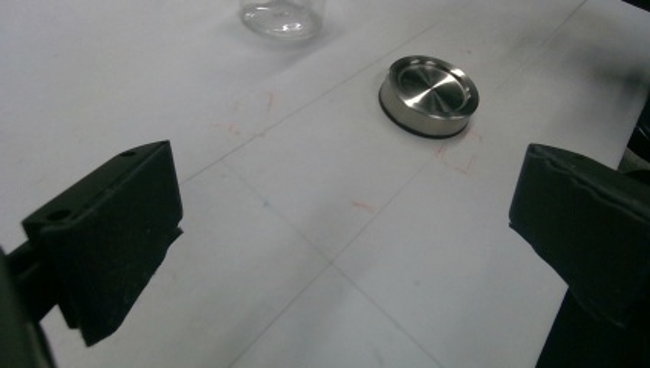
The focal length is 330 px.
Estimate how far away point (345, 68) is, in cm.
27.6
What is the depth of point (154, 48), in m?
0.253
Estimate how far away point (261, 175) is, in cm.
20.3
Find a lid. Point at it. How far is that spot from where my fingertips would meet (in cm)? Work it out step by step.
Where the fingertips would meet: at (339, 169), depth ≈ 10.8 cm
Lid: at (428, 94), depth ≈ 24.4 cm
Forward = object depth - fingertip depth = 24.4 - 10.8 = 13.6 cm
Right of the fingertips ≈ 7.1 cm
Down from the fingertips ≈ -6.2 cm
Total distance = sqrt(forward^2 + right^2 + down^2) = sqrt(13.6^2 + 7.1^2 + (-6.2)^2) = 16.5 cm
